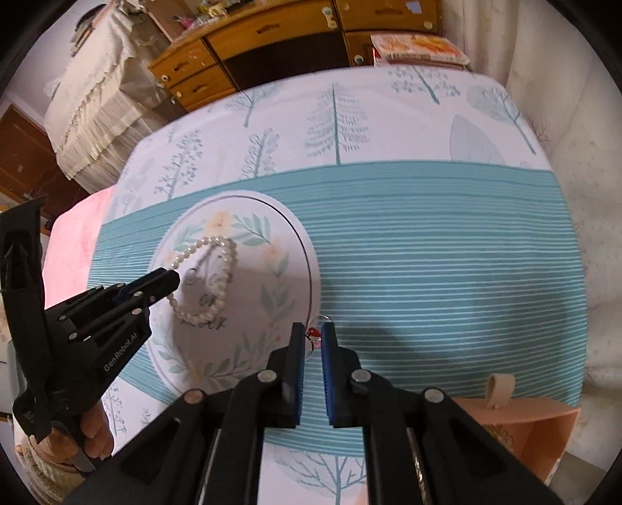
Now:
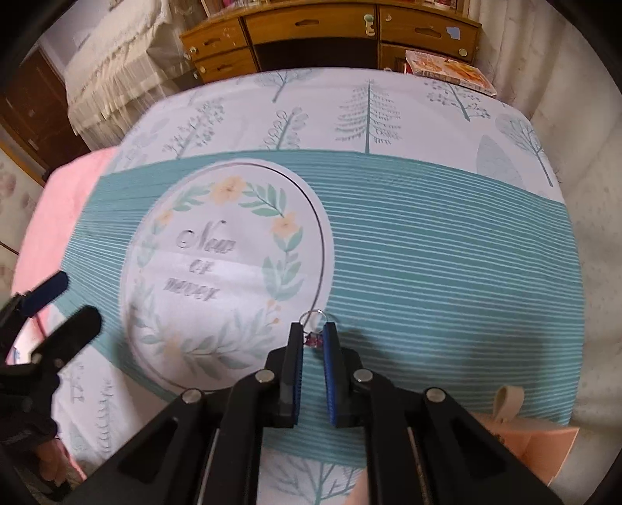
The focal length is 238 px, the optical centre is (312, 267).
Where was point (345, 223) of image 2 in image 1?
[326, 240]
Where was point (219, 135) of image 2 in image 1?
[202, 170]
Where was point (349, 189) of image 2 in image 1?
[325, 205]
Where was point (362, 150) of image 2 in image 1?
[334, 162]
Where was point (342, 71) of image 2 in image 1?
[305, 78]
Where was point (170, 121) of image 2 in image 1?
[155, 161]
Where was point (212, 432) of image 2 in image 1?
on the gripper
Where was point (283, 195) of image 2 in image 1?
[267, 223]
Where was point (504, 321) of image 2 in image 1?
[494, 308]
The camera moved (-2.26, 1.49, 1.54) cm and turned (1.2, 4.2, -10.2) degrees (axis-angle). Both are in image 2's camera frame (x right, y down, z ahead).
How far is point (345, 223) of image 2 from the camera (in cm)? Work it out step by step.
In image 1: (326, 240)
Lens distortion: small
With the camera's turn undone = (326, 240) rotated by (-1.2, -4.2, 10.2) degrees = (313, 246)
Parallax in x = 313 - 345 = -32 px
Pixels from centre = 313 - 312 = 1 px
Depth = (focal length · move right - pixels from centre · move ahead) / parallax = (238 · (-2.26) - 1 · 1.54) / (-32) = (-537.88 - 1.54) / (-32) = -539.42 / (-32) = 16.9 cm
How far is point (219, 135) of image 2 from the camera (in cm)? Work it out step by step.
In image 1: (202, 170)
Lens distortion: too large to triangulate
Depth by eye ≈ 22.2 cm
